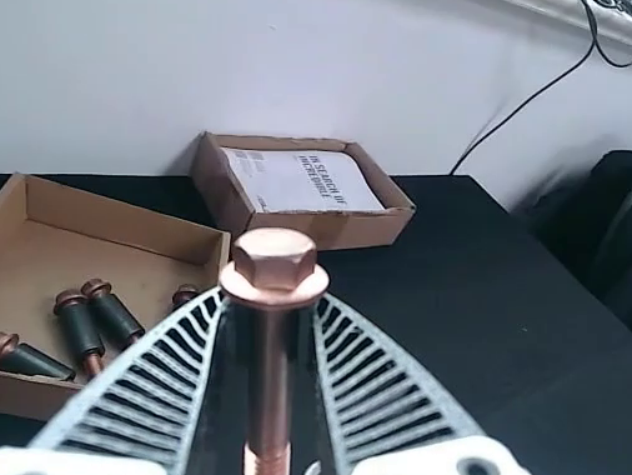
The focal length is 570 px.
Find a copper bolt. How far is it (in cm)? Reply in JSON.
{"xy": [272, 276], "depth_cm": 11.6}
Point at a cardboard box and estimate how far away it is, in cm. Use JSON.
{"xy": [334, 229], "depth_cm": 53.7}
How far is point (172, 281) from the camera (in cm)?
44.1
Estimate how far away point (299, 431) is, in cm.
36.9
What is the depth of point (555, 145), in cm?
90.3
